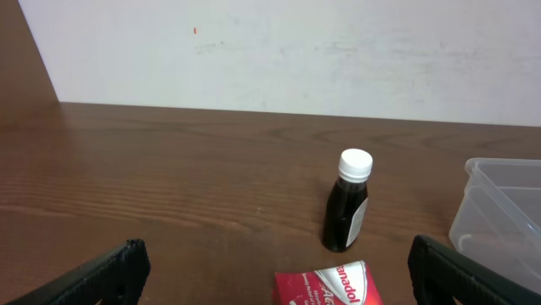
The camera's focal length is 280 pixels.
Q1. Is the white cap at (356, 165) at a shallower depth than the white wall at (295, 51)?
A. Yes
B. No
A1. A

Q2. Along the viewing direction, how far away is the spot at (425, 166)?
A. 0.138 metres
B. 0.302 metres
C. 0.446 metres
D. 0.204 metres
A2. C

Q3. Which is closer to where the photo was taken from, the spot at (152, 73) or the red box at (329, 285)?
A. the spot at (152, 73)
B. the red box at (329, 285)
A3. B

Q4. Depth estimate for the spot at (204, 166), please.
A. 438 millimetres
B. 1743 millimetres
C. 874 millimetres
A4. A

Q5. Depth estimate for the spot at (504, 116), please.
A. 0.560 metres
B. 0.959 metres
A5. A

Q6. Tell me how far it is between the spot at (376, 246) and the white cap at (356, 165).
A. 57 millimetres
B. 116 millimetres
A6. B

